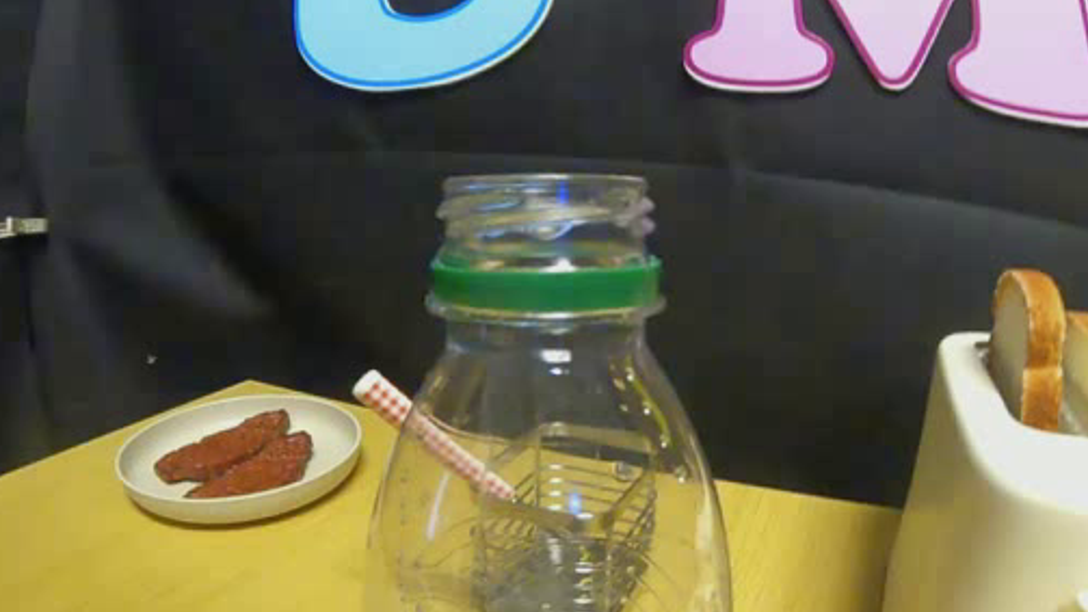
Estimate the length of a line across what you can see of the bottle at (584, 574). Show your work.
True size ≈ 5.4 cm
Opposite edges: (366, 574), (727, 574)
Size in pixels = 727 − 366 = 361 px
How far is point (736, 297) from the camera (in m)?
0.539
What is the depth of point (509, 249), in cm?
8.9
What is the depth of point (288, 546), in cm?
45.6
